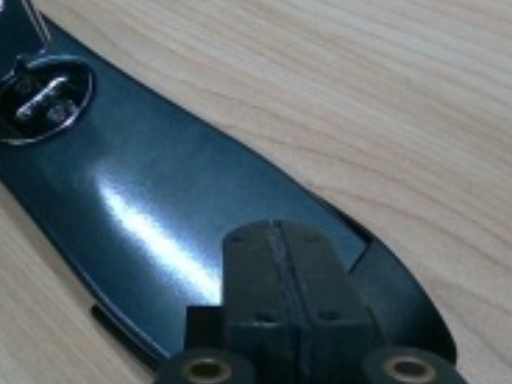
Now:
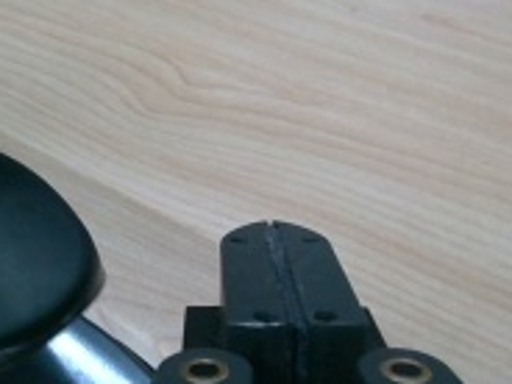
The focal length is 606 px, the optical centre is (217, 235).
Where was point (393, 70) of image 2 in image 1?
out of view
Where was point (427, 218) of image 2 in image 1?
out of view
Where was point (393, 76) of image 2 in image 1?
out of view
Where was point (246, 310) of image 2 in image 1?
on the gripper
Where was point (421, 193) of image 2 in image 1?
out of view
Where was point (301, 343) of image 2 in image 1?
on the gripper
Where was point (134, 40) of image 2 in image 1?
out of view
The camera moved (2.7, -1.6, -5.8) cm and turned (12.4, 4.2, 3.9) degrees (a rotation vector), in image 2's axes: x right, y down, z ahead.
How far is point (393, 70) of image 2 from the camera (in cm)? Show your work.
Same point in image 1: out of view, so can't triangulate
Estimated depth ≈ 28.1 cm
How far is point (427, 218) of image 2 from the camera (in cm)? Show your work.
Same point in image 1: out of view, so can't triangulate
Estimated depth ≈ 22.1 cm
